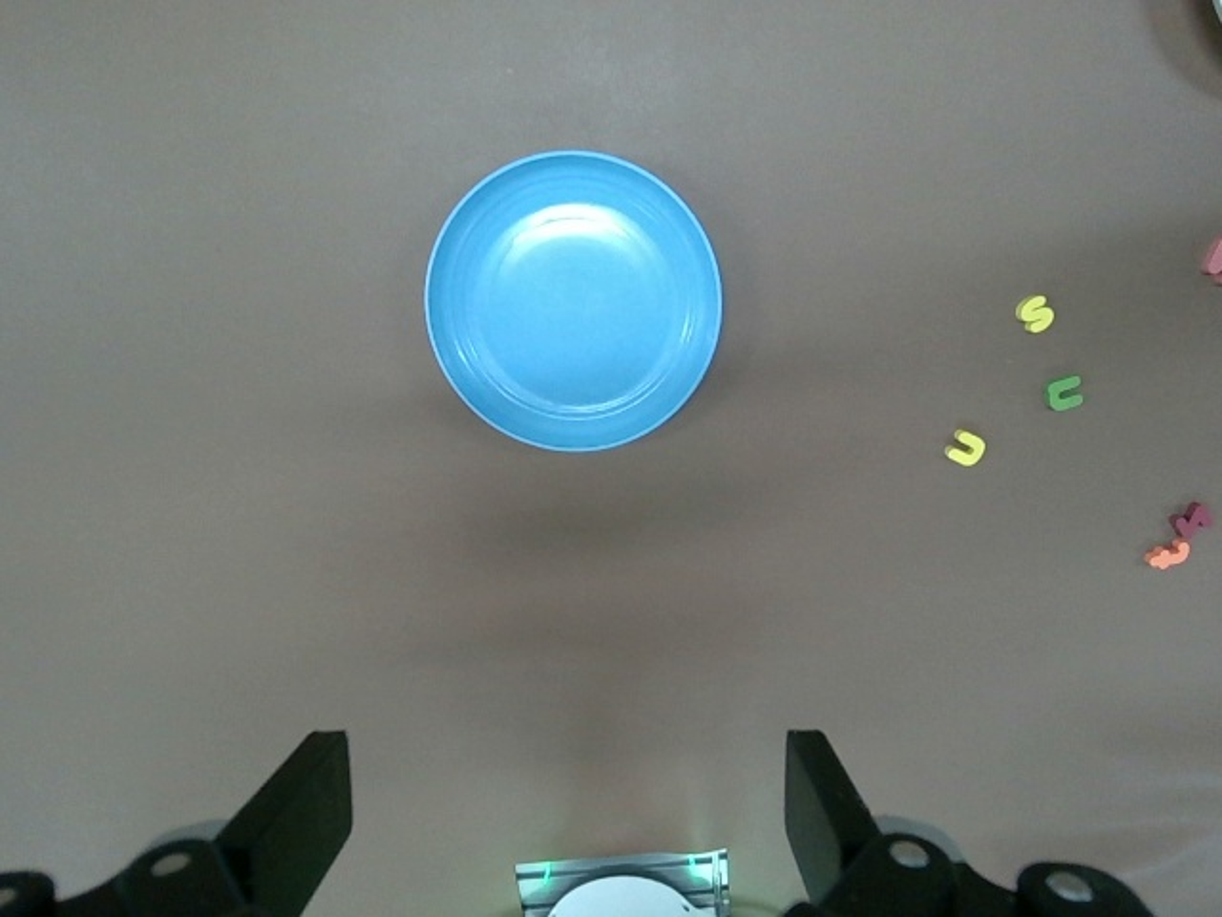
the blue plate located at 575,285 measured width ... 196 millimeters.
